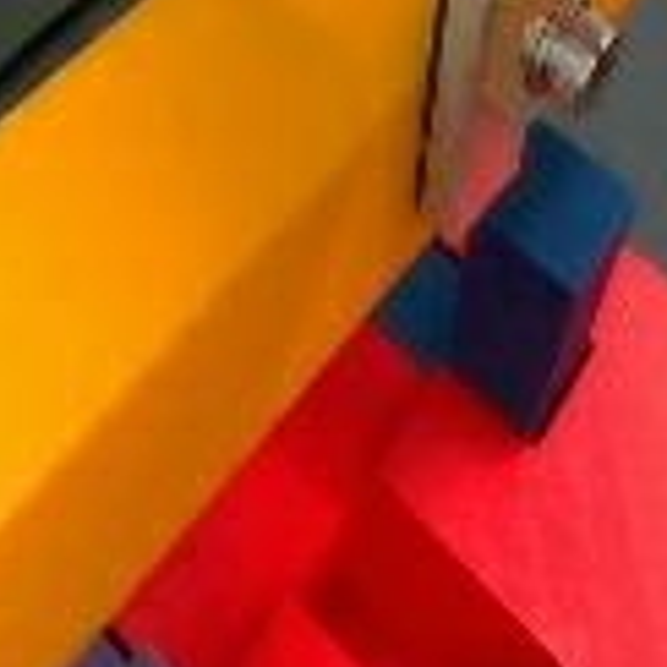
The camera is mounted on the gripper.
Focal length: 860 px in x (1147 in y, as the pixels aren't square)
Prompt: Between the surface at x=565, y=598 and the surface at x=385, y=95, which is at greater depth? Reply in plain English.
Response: The surface at x=565, y=598 is further.

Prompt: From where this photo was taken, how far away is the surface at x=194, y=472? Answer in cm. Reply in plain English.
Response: 11.9 cm or so.

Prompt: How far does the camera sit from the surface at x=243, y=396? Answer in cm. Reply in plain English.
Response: 11.9 cm, roughly.

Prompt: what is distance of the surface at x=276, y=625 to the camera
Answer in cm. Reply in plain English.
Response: About 22.1 cm from the camera.

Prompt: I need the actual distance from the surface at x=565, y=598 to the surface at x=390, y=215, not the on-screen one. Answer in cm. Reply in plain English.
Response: Just about 12.5 cm.

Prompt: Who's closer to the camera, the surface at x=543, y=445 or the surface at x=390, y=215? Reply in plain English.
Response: Going with the surface at x=390, y=215.

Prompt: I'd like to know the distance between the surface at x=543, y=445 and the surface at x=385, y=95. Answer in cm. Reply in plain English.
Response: ~14.4 cm

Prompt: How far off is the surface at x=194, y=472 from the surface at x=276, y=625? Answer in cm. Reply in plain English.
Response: Approximately 11.0 cm.

